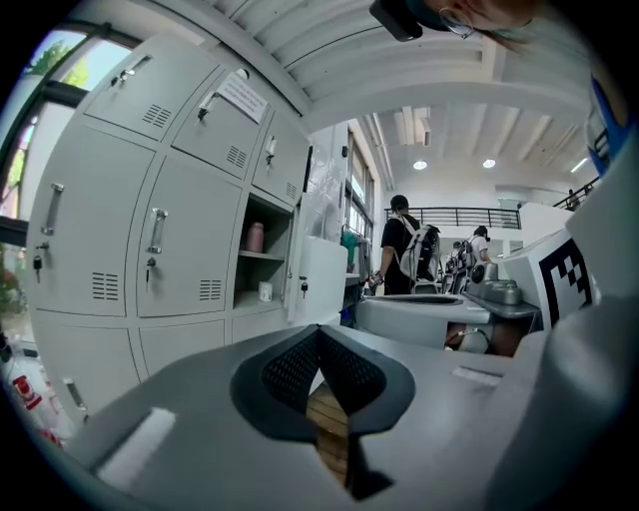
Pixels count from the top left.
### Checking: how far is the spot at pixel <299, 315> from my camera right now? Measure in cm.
74

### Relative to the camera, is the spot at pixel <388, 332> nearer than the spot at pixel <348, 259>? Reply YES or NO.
YES

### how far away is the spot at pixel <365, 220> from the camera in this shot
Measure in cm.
465

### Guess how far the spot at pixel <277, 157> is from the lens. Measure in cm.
59

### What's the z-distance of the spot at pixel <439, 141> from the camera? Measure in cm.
352

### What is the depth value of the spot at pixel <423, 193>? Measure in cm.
506

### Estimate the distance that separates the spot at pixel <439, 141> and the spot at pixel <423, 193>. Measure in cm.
205

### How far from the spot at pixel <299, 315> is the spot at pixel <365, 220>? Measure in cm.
445

